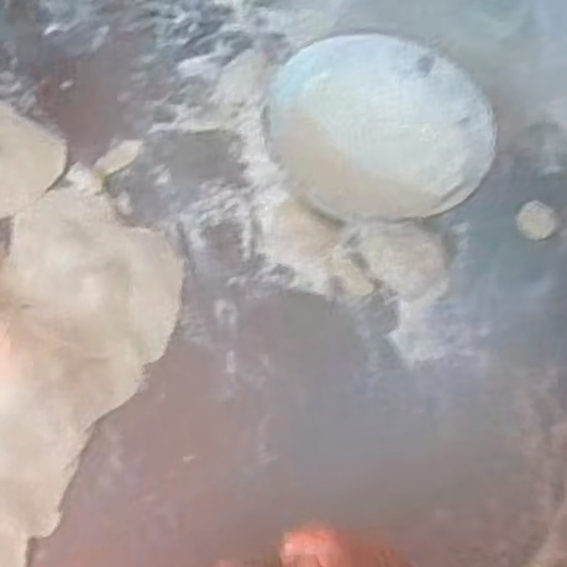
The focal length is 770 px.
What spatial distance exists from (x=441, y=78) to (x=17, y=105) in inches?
14.05

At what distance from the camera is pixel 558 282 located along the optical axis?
0.632 meters

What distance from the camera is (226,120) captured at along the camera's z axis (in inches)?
25.64

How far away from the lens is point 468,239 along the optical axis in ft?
2.067

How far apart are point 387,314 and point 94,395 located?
22.7 centimetres

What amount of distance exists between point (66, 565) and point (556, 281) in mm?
419

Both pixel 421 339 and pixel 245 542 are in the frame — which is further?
pixel 421 339

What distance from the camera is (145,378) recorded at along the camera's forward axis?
0.546m

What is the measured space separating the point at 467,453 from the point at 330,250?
0.175 m

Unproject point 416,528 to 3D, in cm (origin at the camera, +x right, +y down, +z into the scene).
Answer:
(8.6, 16.2, 54.3)

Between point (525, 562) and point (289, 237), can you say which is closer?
point (525, 562)

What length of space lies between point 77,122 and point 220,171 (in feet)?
0.428

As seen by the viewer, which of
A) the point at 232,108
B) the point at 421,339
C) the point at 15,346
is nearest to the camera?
the point at 15,346

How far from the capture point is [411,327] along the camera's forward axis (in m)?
0.597

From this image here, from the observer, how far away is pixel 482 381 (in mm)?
589

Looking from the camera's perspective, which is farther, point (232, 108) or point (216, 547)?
point (232, 108)

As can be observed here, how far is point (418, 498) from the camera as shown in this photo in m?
0.551

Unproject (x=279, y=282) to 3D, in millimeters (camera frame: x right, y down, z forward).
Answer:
(-4, -2, 596)

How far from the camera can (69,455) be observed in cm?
51.1

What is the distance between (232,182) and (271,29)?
0.567 ft

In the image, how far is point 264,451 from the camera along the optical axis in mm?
549

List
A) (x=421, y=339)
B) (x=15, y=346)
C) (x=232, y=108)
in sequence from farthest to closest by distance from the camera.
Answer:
(x=232, y=108), (x=421, y=339), (x=15, y=346)

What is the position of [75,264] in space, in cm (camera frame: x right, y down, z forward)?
(-15.5, -1.4, 55.9)
